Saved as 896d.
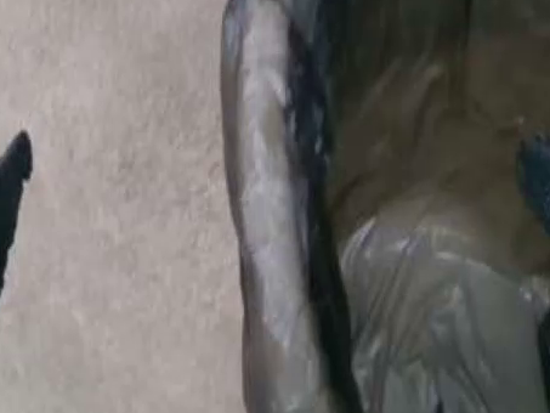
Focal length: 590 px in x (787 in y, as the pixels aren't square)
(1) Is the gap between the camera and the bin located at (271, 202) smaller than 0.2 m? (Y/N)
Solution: Y
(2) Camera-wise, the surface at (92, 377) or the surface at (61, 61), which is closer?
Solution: Of the surface at (92, 377) and the surface at (61, 61), the lower depth value goes to the surface at (92, 377).
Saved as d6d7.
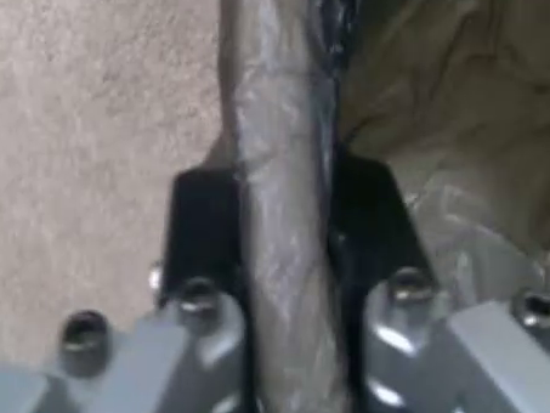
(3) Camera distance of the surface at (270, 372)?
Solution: Measured from the camera, the surface at (270, 372) is 0.100 m away.
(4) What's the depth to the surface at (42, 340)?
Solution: From where the picture was taken, the surface at (42, 340) is about 0.341 m away.
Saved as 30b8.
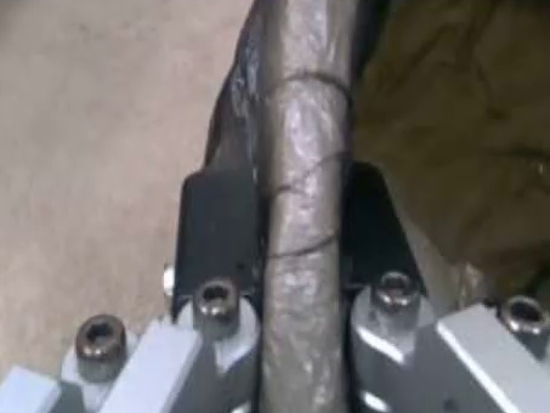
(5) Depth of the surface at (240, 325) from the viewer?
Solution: The picture puts the surface at (240, 325) at a depth of 0.103 m.
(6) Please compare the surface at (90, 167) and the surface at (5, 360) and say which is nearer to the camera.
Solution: Between the surface at (90, 167) and the surface at (5, 360), the one that comes first in depth is the surface at (5, 360).
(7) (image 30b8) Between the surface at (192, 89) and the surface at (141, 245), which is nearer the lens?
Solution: Comparing the surface at (141, 245) and the surface at (192, 89), the smaller distance from the camera belongs to the surface at (141, 245).
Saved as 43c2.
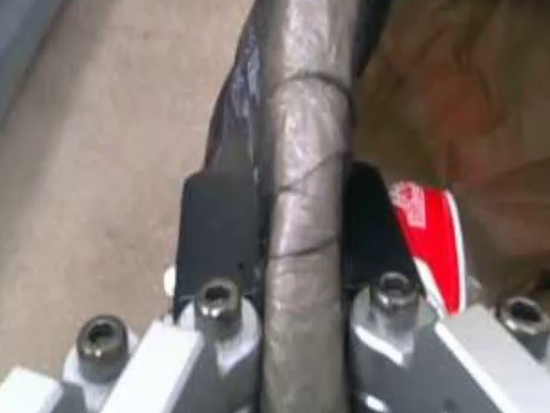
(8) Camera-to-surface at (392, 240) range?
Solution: Looking through the camera, the surface at (392, 240) is about 0.115 m away.
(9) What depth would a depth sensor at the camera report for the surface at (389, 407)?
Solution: The estimated depth of the surface at (389, 407) from the camera is 0.101 m.
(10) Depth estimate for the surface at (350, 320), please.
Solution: The estimated depth of the surface at (350, 320) from the camera is 0.103 m.
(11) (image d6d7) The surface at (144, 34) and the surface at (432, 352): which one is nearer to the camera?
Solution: In the comparison between the surface at (144, 34) and the surface at (432, 352), the closer to the camera is the surface at (432, 352).
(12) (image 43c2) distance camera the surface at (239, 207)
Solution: The camera's distance to the surface at (239, 207) comes out to 0.120 m.
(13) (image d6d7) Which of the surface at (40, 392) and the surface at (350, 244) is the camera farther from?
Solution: Of the surface at (40, 392) and the surface at (350, 244), the more distant from the viewpoint is the surface at (350, 244).
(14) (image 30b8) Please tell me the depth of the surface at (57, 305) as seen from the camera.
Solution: The distance between the lens and the surface at (57, 305) is 0.567 m.
